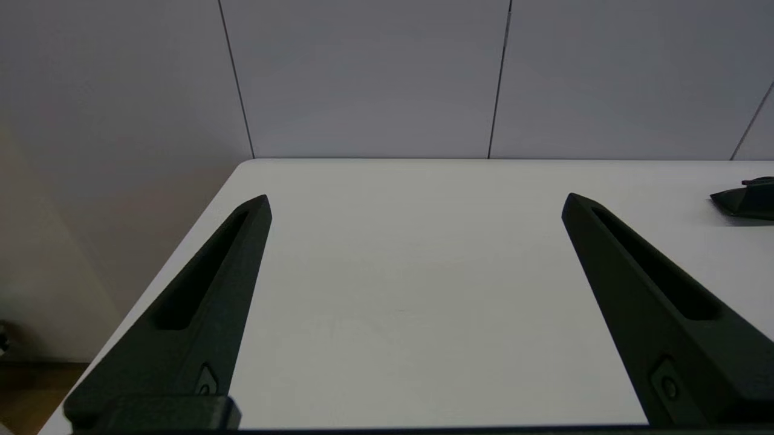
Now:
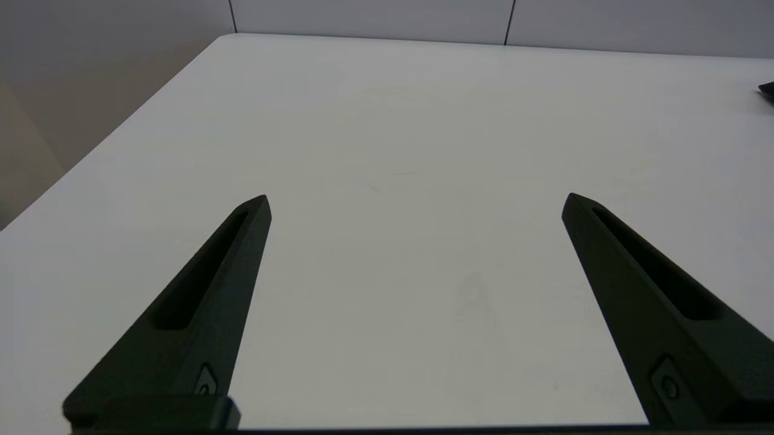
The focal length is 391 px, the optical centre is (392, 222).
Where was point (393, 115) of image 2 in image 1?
[392, 243]
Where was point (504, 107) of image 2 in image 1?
[487, 229]
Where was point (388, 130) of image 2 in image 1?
[388, 260]
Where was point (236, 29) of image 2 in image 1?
[253, 155]
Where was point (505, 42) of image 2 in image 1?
[489, 156]
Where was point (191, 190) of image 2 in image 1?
hidden
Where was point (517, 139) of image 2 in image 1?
[499, 265]
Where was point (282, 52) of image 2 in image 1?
[295, 176]
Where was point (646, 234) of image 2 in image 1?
[606, 362]
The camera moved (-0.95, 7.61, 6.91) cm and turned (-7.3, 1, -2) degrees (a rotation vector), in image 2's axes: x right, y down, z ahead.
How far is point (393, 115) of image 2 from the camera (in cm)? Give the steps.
Same point in image 1: (392, 243)
Lens distortion: small
With the camera's turn undone = (392, 243) rotated by (7.3, -1, 2) degrees = (385, 193)
Shift in y = 193 - 115 = 78 px
Pixels from centre = 193 - 222 = -29 px
Depth = (focal length * move down - pixels from centre * move ahead) / shift = (391 * 7.61 - (-29) * 6.91) / 78 = (2975.51 - (-200.39)) / 78 = 3175.9 / 78 = 40.7 cm
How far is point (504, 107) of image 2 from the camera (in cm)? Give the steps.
Same point in image 1: (487, 229)
Lens distortion: small
With the camera's turn undone = (487, 229) rotated by (7.3, -1, 2) degrees = (481, 182)
Shift in y = 182 - 107 = 75 px
Pixels from centre = 182 - 222 = -40 px
Depth = (focal length * move down - pixels from centre * move ahead) / shift = (391 * 7.61 - (-40) * 6.91) / 75 = (2975.51 - (-276.4)) / 75 = 3251.91 / 75 = 43.4 cm
